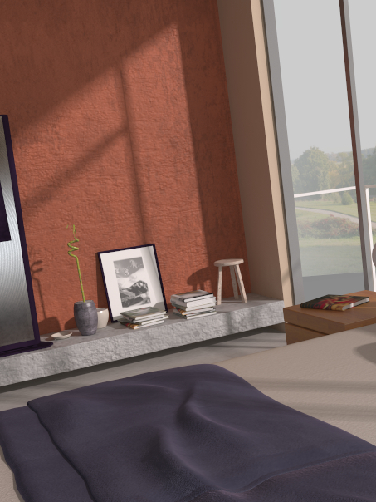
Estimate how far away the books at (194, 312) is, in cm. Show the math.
Edges: (173, 312), (215, 309)
Actual size ≈ 32.8 cm
Apparent size = sqrt((215 - 173)^2 + (312 - 309)^2) = 42 px
Focal length ≈ 740 px
Depth = focal length * actual size / apparent size = 740 * 32.8 / 42 = 577.9 cm
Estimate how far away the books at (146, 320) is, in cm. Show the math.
Edges: (117, 317), (167, 317)
Actual size ≈ 37.6 cm
Apparent size = 167 - 117 = 50 px
Depth = focal length * actual size / apparent size = 740 * 37.6 / 50 = 556.5 cm
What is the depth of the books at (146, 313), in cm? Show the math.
Edges: (124, 316), (163, 309)
Actual size ≈ 30.0 cm
Apparent size = sqrt((163 - 124)^2 + (316 - 309)^2) = 40 px
Depth = focal length * actual size / apparent size = 740 * 30.0 / 40 = 555.0 cm
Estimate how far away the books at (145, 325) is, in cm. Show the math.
Edges: (121, 323), (165, 320)
Actual size ≈ 33.2 cm
Apparent size = sqrt((165 - 121)^2 + (323 - 320)^2) = 44 px
Depth = focal length * actual size / apparent size = 740 * 33.2 / 44 = 558.4 cm
